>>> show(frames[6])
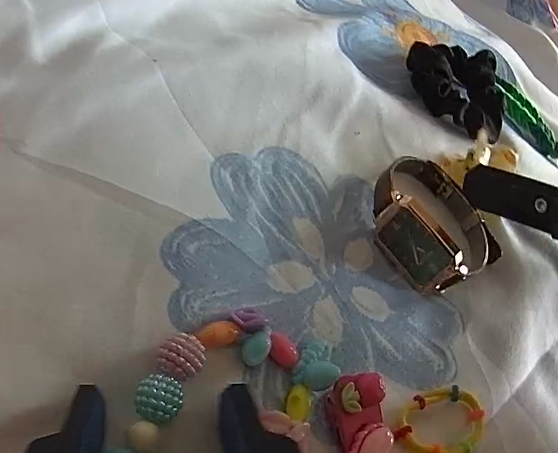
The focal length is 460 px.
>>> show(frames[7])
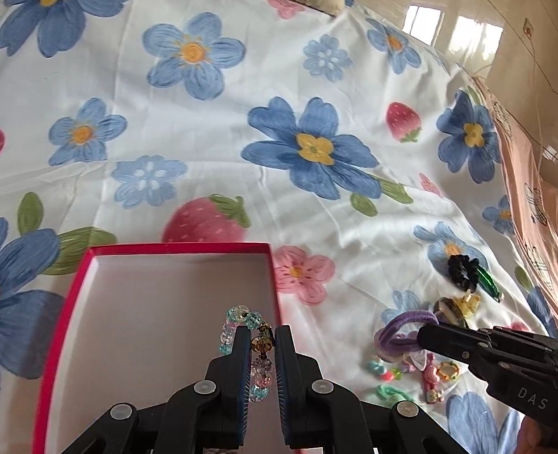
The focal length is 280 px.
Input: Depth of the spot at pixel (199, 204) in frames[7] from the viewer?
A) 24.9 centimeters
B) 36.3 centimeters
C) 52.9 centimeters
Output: B) 36.3 centimeters
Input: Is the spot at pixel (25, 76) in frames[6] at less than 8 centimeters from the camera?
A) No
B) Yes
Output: A) No
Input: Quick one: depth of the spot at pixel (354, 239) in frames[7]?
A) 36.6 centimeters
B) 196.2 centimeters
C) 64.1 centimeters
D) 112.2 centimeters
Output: A) 36.6 centimeters
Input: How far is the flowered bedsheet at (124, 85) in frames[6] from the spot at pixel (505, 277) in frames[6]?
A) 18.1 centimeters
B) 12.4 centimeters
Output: A) 18.1 centimeters
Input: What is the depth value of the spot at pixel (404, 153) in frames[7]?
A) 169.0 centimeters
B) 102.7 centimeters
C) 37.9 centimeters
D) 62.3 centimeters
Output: D) 62.3 centimeters
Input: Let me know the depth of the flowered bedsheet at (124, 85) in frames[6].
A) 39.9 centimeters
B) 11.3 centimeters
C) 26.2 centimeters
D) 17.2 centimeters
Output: D) 17.2 centimeters
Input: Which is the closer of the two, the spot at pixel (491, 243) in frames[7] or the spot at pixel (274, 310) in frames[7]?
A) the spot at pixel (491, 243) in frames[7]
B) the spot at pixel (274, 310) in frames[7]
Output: B) the spot at pixel (274, 310) in frames[7]
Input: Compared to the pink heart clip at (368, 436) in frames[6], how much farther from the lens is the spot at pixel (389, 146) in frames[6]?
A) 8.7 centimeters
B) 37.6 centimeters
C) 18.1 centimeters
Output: A) 8.7 centimeters
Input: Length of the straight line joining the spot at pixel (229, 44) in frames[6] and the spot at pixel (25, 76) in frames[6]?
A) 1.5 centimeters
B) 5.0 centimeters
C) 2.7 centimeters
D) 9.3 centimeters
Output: D) 9.3 centimeters
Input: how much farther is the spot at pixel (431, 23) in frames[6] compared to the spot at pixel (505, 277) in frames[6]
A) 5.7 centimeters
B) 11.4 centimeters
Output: B) 11.4 centimeters
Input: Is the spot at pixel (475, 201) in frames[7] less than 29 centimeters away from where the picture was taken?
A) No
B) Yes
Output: A) No
